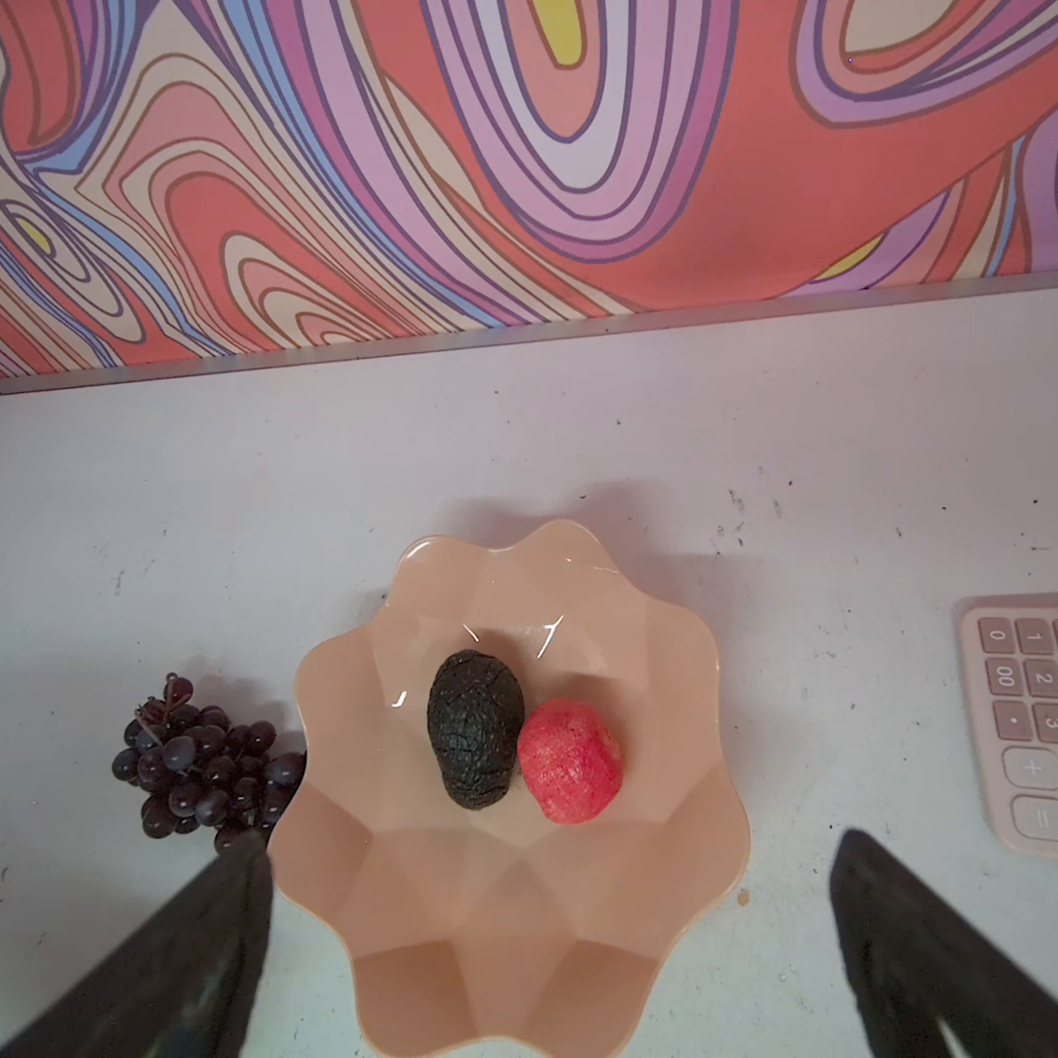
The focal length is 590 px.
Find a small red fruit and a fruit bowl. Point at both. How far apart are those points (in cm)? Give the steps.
Small red fruit: at (567, 747), depth ≈ 31.5 cm
Fruit bowl: at (508, 923), depth ≈ 31.9 cm
Difference across the image ≈ 9.5 cm
Depth difference = 31.9 − 31.5 = 0.4 cm
Distance = √(difference across the image² + depth difference²) = √(9.5² + 0.4²) = 9.5 cm
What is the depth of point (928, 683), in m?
0.351
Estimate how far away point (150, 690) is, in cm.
43.9
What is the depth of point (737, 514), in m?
0.423
